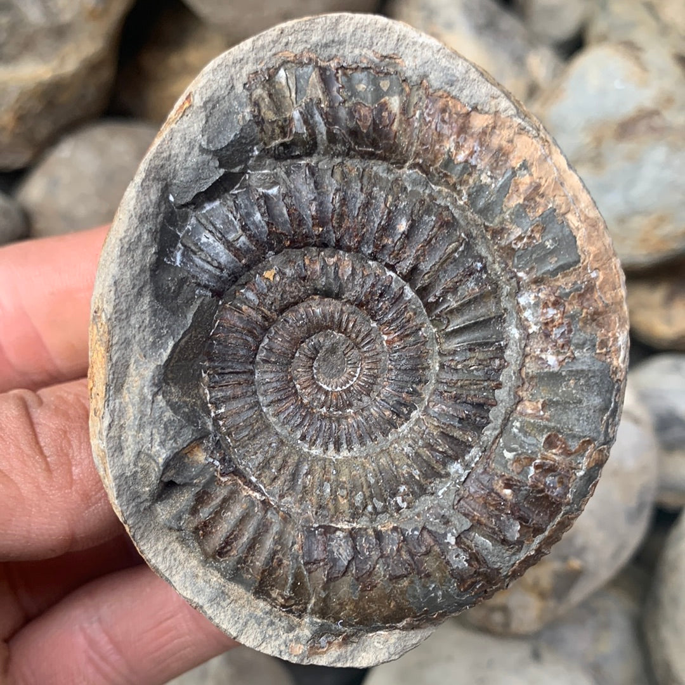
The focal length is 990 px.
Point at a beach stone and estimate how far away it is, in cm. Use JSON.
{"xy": [585, 537], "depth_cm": 19.8}
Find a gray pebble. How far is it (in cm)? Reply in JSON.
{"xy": [84, 177], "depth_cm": 21.7}
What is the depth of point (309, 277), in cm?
14.5
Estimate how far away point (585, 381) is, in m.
0.141
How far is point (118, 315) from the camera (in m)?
0.144
